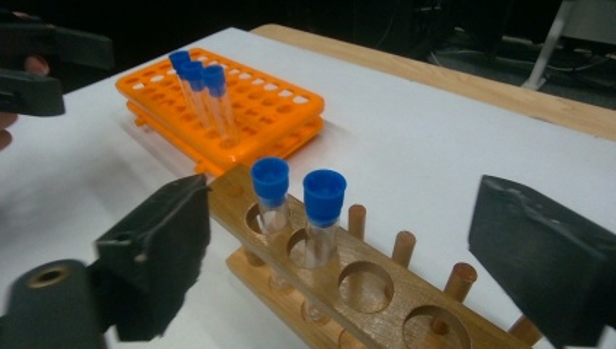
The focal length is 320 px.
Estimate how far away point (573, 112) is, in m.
0.370
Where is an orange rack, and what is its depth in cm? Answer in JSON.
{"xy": [276, 108], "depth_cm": 30.7}
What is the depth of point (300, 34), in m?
0.619
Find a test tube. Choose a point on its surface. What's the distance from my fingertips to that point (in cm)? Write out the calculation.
Where the fingertips would meet: pixel (332, 192), depth ~ 11.2 cm
Test tube: pixel (221, 111), depth ~ 24.5 cm
Ahead = object depth - fingertip depth = 24.5 - 11.2 = 13.3 cm
Right of the fingertips ~ -7.6 cm
Down from the fingertips ~ -5.5 cm
Distance = sqrt(ahead**2 + right**2 + down**2) = sqrt(13.3**2 + (-7.6)**2 + (-5.5)**2) = 16.3 cm
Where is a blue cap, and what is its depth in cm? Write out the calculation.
Position in the image: (324, 181)
Opposite edges: (325, 170), (325, 226)
Size in pixels = 226 - 170 = 56 px
Real size ~ 2.2 cm
Distance from the camera = focal length * real size / size in pixels = 320 * 2.2 / 56 = 12.6 cm
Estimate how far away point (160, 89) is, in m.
0.359
